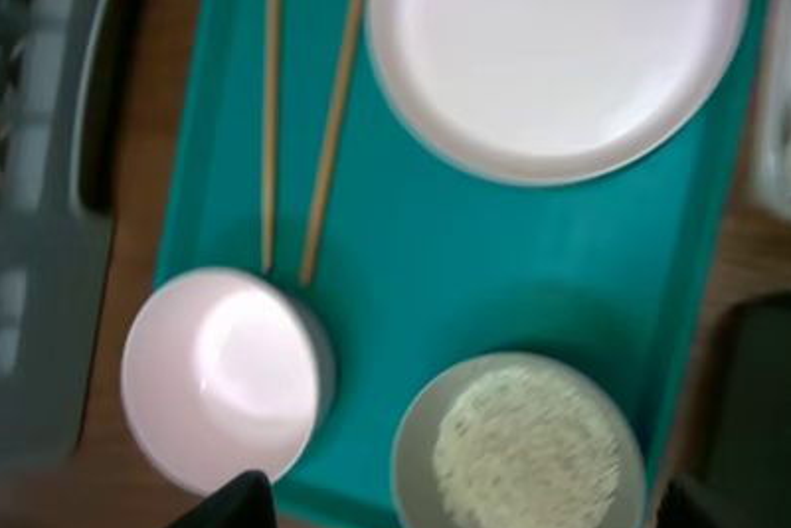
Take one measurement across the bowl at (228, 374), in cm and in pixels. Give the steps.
Actual span ≈ 11.3 cm
Edges: (131, 331), (311, 434)
Span in the image = √((311 − 131)² + (434 − 331)²) = 207 px
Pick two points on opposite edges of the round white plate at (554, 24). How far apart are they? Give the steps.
Actual span ≈ 17.7 cm
Edges: (372, 52), (732, 52)
Span in the image = 732 − 372 = 360 px
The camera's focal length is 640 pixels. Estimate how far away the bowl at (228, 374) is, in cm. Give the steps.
Distance = focal length × actual span ÷ span in the image = 640 × 11.3 ÷ 207 = 34.9 cm
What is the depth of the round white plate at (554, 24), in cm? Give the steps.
Distance = focal length × actual span ÷ span in the image = 640 × 17.7 ÷ 360 = 31.5 cm
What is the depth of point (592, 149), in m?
0.321
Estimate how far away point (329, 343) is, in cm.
35.6
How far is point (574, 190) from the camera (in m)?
0.334
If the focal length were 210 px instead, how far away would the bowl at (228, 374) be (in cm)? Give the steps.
Distance = focal length × actual span ÷ span in the image = 210 × 11.3 ÷ 207 = 11.5 cm
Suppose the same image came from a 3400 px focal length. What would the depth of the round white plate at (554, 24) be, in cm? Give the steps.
Distance = focal length × actual span ÷ span in the image = 3400 × 17.7 ÷ 360 = 167.2 cm
